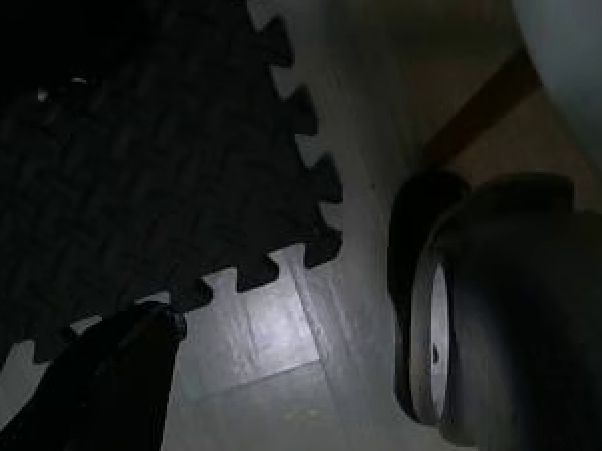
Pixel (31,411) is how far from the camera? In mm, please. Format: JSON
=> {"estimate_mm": 86}
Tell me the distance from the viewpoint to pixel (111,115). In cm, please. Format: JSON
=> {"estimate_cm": 59.4}
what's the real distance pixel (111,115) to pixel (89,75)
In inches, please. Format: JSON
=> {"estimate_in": 1.5}
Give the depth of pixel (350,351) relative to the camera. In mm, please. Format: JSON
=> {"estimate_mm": 631}
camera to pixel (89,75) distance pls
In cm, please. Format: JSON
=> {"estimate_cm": 56.7}
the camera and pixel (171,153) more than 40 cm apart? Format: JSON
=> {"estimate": true}
